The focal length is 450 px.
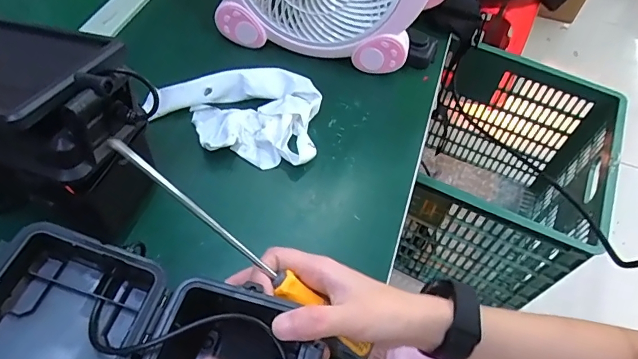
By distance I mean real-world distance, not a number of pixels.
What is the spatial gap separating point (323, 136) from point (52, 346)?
0.310m

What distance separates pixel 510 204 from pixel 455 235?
1.281ft

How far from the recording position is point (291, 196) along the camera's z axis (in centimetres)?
45.7

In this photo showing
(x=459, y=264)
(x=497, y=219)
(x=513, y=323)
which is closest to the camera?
(x=513, y=323)

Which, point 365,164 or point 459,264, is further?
point 459,264

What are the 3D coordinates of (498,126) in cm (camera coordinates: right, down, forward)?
(47.4, -13.9, 118.4)

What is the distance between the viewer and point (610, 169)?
0.855 meters

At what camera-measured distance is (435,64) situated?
0.573 meters

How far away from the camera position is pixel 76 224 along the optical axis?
40.7cm

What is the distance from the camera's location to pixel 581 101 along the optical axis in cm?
101.2

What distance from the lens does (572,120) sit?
106.0cm

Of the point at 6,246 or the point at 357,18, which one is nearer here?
the point at 6,246

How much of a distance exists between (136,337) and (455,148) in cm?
117.1

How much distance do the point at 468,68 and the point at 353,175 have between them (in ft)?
2.385

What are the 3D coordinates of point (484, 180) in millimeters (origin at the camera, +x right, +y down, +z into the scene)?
(479, 2, 1295)

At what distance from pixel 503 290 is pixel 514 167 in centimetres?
39.0

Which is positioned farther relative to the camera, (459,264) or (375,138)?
(459,264)

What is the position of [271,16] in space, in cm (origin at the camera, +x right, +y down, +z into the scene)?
(-5.5, -19.0, 52.2)

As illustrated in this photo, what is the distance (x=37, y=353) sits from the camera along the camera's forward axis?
0.287 metres

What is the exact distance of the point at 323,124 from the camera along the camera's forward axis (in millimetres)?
503

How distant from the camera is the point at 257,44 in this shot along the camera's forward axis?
549 mm

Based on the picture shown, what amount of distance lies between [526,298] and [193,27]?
0.879m

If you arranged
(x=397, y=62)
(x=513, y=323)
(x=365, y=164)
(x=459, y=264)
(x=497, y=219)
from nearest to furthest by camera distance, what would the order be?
(x=513, y=323) < (x=365, y=164) < (x=397, y=62) < (x=497, y=219) < (x=459, y=264)
